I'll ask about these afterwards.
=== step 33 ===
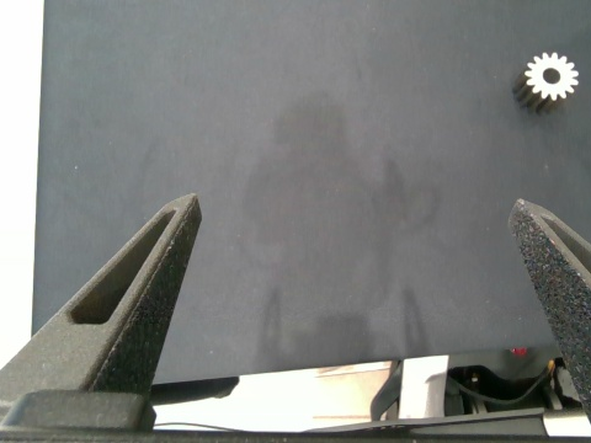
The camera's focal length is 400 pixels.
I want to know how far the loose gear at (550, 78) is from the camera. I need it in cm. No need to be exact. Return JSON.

{"value_cm": 32}

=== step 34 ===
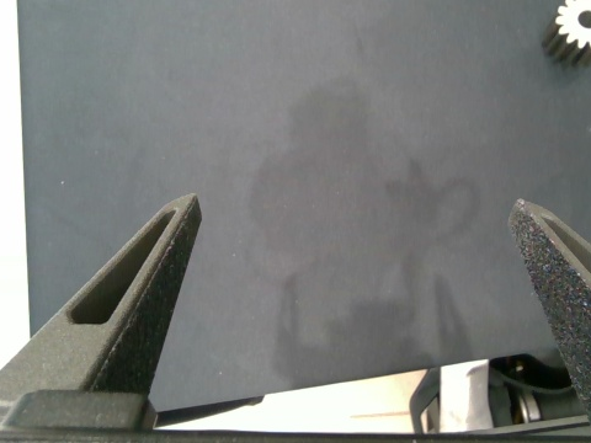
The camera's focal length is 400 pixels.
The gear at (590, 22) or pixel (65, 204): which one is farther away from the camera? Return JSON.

{"value": "pixel (65, 204)"}

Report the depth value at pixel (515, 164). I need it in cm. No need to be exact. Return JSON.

{"value_cm": 28}

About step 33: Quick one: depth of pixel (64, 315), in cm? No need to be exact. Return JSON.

{"value_cm": 8}

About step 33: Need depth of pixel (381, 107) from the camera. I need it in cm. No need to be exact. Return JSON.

{"value_cm": 35}

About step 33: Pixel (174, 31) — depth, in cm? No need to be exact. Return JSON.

{"value_cm": 38}

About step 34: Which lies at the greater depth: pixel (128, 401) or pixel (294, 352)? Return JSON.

{"value": "pixel (294, 352)"}

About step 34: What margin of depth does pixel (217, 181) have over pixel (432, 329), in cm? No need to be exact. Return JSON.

{"value_cm": 5}

